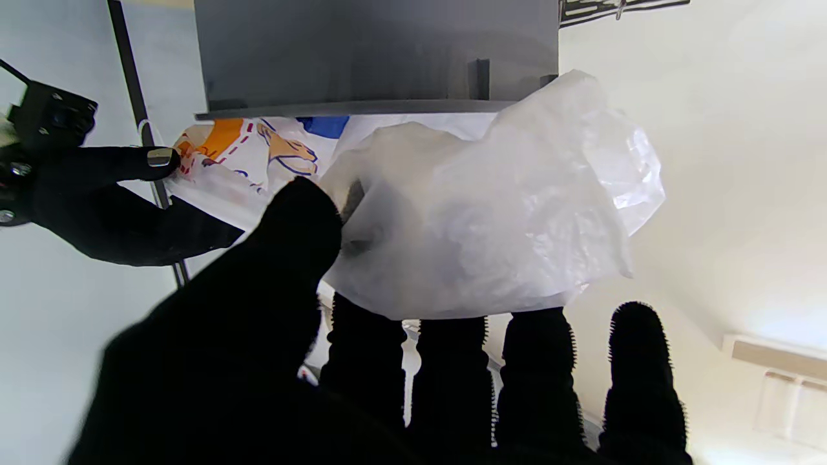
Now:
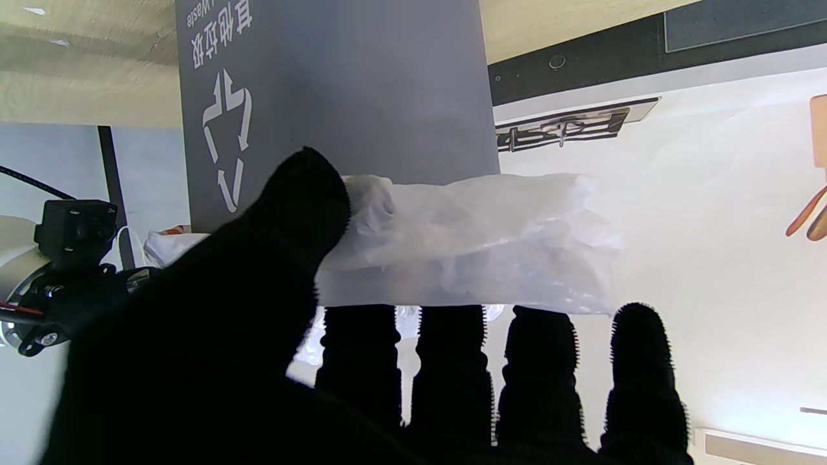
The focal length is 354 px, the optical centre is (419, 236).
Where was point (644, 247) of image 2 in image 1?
[701, 139]
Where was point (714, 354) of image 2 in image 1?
[762, 257]
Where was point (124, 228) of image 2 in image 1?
[145, 122]
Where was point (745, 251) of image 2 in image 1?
[821, 144]
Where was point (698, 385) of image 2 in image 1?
[735, 290]
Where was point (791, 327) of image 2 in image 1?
out of view
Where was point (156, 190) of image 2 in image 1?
[171, 84]
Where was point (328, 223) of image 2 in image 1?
on the gripper
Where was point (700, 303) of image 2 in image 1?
[756, 202]
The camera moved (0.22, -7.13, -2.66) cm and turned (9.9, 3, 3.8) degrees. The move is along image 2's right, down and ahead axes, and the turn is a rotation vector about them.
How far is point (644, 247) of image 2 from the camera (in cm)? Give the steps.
In image 1: (701, 139)
Lens distortion: small
Corrected for the turn = (701, 139) rotated by (-9.9, -3, -3.8) degrees = (658, 188)
Parallax in y = 188 - 247 = -59 px
Pixels from centre = 188 - 236 = -48 px
Depth = (focal length * move down - pixels from centre * move ahead) / parallax = (354 * (-7.13) - (-48) * (-2.66)) / (-59) = (-2524.02 - 127.68) / (-59) = -2651.7 / (-59) = 44.9 cm
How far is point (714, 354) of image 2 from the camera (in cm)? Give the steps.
In image 1: (762, 257)
Lens distortion: small
Corrected for the turn = (762, 257) rotated by (-9.9, -3, -3.8) degrees = (736, 295)
Parallax in y = 295 - 354 = -59 px
Pixels from centre = 295 - 236 = 59 px
Depth = (focal length * move down - pixels from centre * move ahead) / parallax = (354 * (-7.13) - 59 * (-2.66)) / (-59) = (-2524.02 - (-156.94)) / (-59) = -2367.08 / (-59) = 40.1 cm
